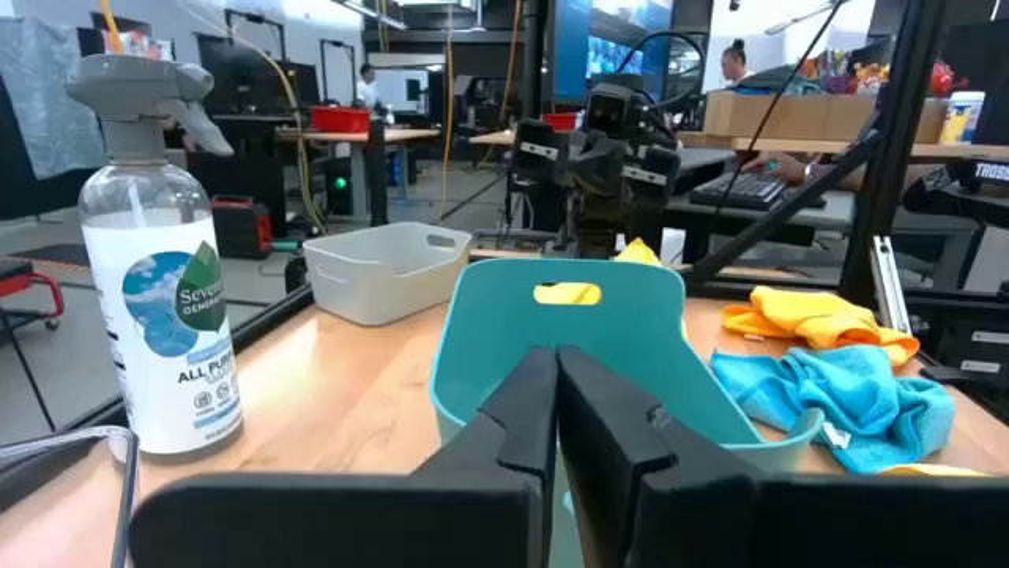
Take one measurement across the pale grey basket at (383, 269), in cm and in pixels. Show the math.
Physical size ≈ 20.7 cm
Opposite edges: (312, 287), (467, 260)
Apparent size = sqrt((467 - 312)^2 + (287 - 260)^2) = 157 px
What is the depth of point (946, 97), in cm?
287.9
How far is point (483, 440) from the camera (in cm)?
6.6
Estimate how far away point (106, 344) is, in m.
2.54
